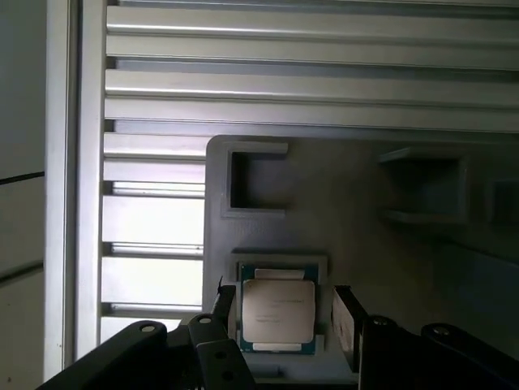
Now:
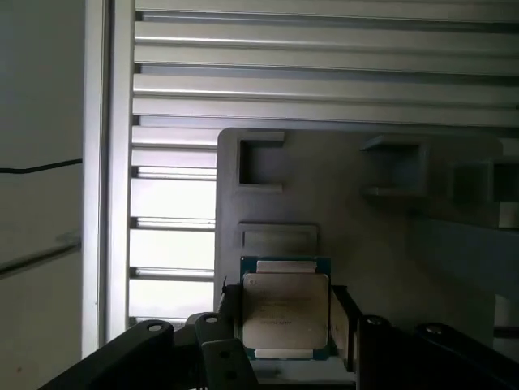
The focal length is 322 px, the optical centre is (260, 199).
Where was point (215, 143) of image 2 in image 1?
[203, 154]
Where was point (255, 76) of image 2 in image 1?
[253, 73]
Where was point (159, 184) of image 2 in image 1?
[136, 202]
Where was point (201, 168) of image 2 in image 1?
[187, 184]
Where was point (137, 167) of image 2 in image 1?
[111, 182]
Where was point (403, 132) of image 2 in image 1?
[432, 140]
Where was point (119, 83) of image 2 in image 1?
[88, 81]
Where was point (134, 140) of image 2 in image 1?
[106, 150]
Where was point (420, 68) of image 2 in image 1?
[453, 63]
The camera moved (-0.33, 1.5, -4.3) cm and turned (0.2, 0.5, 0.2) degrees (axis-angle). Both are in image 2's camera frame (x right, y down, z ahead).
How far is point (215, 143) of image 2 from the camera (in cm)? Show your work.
Match in image 1: (203, 154)
Lens distortion: small
Without the rotation = (203, 154) rotated by (-0.2, -0.5, -0.2) degrees = (200, 155)
Disparity in x = 200 - 215 = -15 px
Pixels from centre = 200 - 260 = -60 px
Depth = (focal length * move right - pixels from centre * move ahead) / disparity = (322 * (-0.33) - (-60) * (-4.3)) / (-15) = (-106.26 - 258) / (-15) = -364.26 / (-15) = 24.3 cm
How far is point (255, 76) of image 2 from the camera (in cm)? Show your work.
Match in image 1: (253, 73)
Lens distortion: small
Without the rotation = (253, 73) rotated by (-0.2, -0.5, -0.2) degrees = (250, 74)
Disparity in x = 250 - 255 = -5 px, too small to triangulate
Estimated depth: about 24.7 cm
